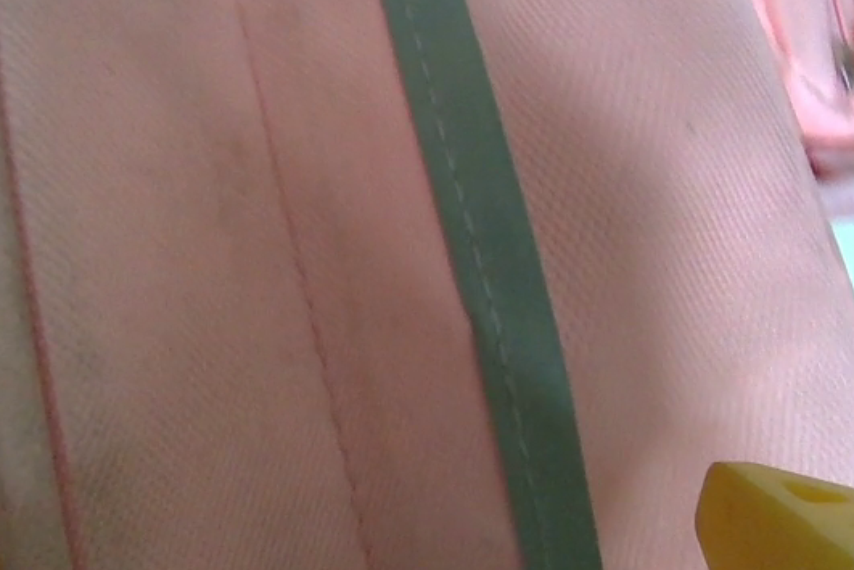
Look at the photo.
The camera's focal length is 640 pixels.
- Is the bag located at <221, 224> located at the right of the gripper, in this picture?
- No
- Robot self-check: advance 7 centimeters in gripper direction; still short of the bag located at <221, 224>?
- No
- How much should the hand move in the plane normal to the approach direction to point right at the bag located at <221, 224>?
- 2.8 centimeters to the left, then 3.0 centimeters up
